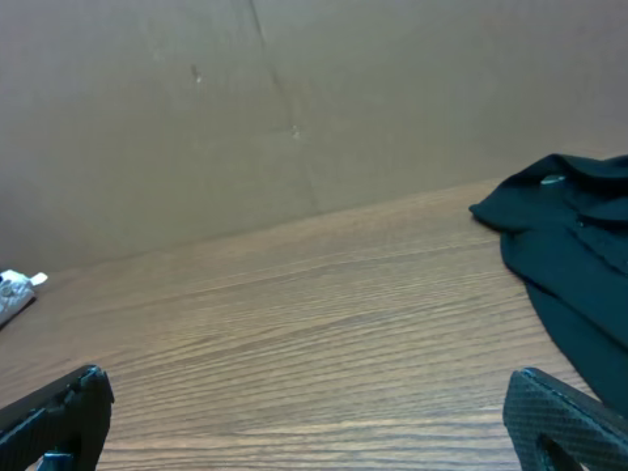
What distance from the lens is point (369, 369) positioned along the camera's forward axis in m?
0.345

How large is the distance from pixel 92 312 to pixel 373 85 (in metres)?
0.482

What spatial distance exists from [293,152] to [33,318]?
44.6cm

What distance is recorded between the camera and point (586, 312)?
1.035ft

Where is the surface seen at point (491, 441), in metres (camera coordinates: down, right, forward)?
(0.128, 0.110, 0.265)

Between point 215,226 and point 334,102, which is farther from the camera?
point 215,226

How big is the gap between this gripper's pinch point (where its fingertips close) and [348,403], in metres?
0.244

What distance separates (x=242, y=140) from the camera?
1.952 feet

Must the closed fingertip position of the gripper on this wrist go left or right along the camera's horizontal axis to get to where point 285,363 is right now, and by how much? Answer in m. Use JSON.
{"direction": "left", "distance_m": 0.023}

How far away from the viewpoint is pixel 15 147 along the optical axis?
2.060 ft

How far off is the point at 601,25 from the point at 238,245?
53.2 cm

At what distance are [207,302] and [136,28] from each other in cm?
35.7

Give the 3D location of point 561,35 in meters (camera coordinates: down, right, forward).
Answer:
(-0.235, 0.291, 0.498)

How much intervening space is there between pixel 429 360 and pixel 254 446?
0.487 ft

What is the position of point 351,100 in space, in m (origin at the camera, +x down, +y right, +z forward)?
(-0.177, 0.049, 0.556)

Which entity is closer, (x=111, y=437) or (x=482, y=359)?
(x=482, y=359)

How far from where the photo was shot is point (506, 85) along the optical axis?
530mm

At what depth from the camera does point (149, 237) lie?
27.29 inches

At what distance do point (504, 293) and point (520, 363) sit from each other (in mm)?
83

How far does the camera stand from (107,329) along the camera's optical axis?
51.9cm

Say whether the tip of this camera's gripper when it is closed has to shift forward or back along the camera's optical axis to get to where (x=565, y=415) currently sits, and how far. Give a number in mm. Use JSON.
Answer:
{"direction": "back", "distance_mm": 20}

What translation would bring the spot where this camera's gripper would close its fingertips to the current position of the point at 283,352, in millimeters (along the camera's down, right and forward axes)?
(73, -27, 296)

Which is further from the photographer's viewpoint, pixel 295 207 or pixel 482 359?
pixel 295 207

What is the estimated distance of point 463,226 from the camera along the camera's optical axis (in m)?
0.501

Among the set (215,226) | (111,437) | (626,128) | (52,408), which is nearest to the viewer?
(52,408)

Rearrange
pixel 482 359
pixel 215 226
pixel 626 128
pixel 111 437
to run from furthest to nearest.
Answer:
pixel 215 226, pixel 626 128, pixel 111 437, pixel 482 359

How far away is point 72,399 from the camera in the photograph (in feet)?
0.263
